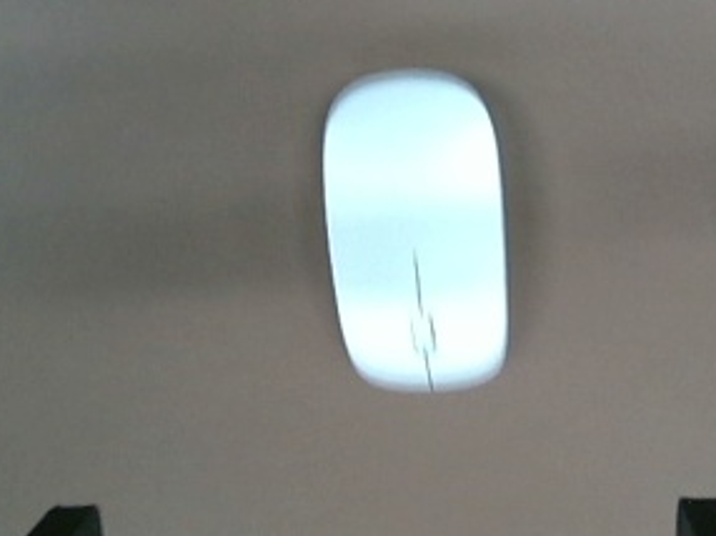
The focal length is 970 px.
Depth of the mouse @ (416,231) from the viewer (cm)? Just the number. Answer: 32
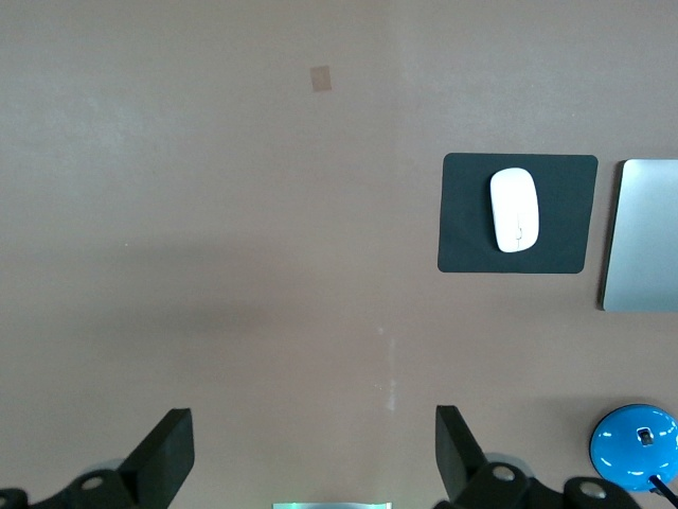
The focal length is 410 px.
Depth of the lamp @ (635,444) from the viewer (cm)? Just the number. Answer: 60
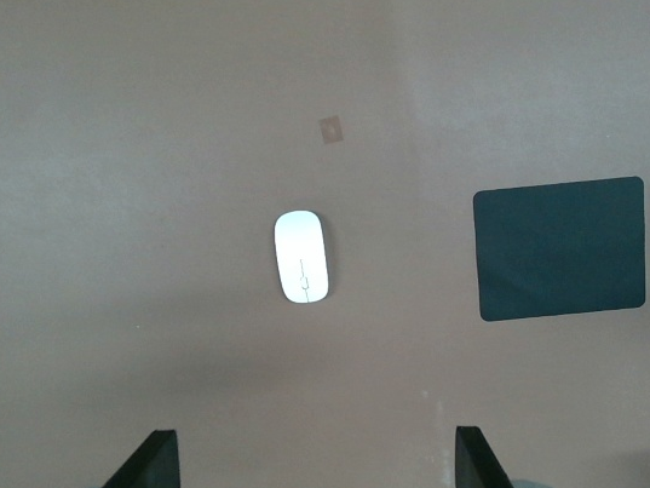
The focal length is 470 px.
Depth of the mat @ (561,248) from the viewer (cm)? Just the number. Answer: 56
